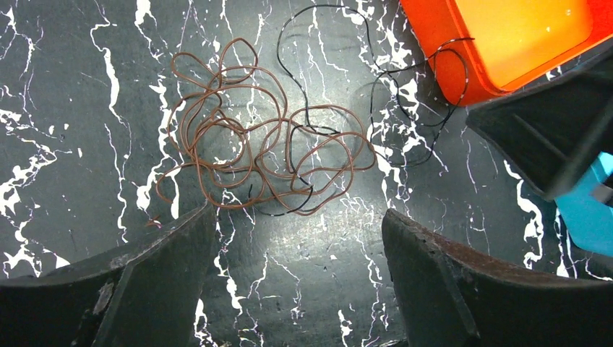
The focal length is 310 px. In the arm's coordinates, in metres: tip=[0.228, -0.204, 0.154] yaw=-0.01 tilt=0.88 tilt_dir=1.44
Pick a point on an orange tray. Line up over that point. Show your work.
Orange tray: at (530, 34)
Spot straight below the gripper: (275, 194)
Gap right in the picture ≈ 0.253 m
Gap up in the picture ≈ 0.160 m
Picture right, in the arm's axes = (cos(yaw), sin(yaw)) = (cos(-0.01), sin(-0.01)) = (1.000, -0.010)
Picture up, in the arm's axes = (-sin(yaw), cos(yaw)) = (0.010, 1.000)
Move = gap right × picture right + gap up × picture up = 0.253 × (1.000, -0.010) + 0.160 × (0.010, 1.000) = (0.255, 0.157) m
Target = tip + move = (0.228, -0.204) + (0.255, 0.157) = (0.483, -0.047) m
Length of the move = √(0.255² + 0.157²) = 0.299 m
Lined up to begin with (within 0.02 m)? 0.299 ≥ 0.02, so no
